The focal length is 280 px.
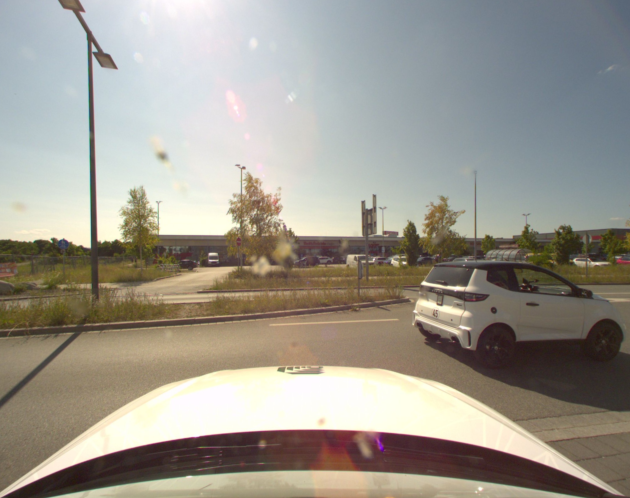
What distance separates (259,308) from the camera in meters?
7.06

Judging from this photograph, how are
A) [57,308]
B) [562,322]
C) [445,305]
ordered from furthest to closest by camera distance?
[57,308] > [562,322] > [445,305]

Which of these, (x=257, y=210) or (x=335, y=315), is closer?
(x=335, y=315)

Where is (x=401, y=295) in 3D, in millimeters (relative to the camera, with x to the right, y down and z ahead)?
(1428, 770, 4758)

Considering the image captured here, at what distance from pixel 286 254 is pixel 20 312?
21.3m

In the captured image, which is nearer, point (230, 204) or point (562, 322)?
point (562, 322)

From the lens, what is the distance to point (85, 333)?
5302 mm

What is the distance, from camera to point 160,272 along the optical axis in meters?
23.8

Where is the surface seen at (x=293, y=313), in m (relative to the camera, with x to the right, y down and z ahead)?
(-0.56, 1.62, 7.12)

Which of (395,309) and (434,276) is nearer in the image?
(434,276)

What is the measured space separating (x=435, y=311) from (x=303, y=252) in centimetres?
5960

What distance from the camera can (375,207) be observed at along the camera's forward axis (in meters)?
15.2

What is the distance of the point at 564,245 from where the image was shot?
30920mm

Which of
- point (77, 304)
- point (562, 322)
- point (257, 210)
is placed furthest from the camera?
point (257, 210)

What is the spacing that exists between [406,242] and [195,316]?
2639 cm

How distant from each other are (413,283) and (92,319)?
264 inches

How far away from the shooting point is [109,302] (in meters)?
6.09

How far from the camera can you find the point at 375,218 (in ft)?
49.5

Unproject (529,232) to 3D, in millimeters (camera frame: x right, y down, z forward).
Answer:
(33192, -2498, 46212)

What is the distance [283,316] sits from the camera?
6817 mm

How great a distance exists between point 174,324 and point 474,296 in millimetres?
5785

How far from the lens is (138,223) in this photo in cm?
1956

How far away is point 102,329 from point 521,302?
24.8ft
